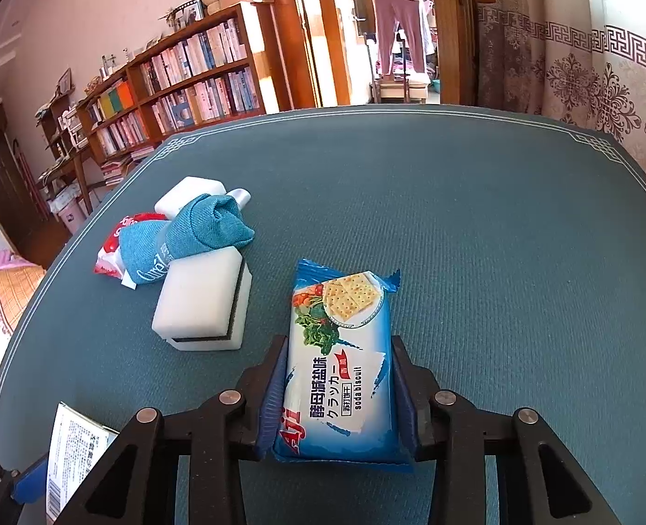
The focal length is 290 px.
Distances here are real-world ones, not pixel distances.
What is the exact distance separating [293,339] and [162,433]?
0.209 ft

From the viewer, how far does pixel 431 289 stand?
0.144m

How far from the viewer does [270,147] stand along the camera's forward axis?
309 millimetres

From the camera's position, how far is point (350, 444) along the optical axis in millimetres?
85

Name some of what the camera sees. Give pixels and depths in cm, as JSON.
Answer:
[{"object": "white sponge block", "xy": [203, 307], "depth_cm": 13.0}, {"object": "blue soda biscuit pack", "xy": [342, 358], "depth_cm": 10.5}, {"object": "rolled blue Curel towel", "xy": [187, 237], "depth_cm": 14.8}]

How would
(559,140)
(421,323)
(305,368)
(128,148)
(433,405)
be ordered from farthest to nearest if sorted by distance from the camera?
(128,148)
(559,140)
(421,323)
(305,368)
(433,405)

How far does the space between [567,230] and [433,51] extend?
2843mm

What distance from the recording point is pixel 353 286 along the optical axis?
0.123 m

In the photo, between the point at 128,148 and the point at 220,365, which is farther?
the point at 128,148

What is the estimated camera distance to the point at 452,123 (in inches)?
11.10

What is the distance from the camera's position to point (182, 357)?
143mm

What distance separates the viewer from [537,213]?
0.166 meters

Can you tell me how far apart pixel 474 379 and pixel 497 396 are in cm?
1.4

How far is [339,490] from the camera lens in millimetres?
87

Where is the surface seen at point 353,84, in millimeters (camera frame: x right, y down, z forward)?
(269, -1656, 2277)

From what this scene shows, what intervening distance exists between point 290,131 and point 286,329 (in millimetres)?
271

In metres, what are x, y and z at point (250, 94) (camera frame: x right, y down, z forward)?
(-0.335, -0.758, 1.105)

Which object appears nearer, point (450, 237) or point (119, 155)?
point (450, 237)
